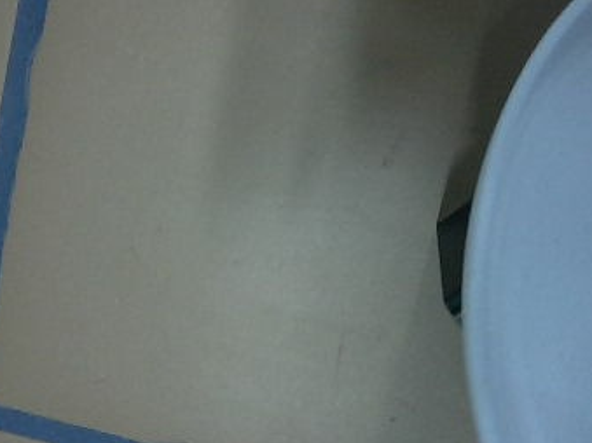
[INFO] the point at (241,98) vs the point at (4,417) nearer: The point at (241,98)
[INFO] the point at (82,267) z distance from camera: 302 millimetres
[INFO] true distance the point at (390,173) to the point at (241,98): 56 millimetres
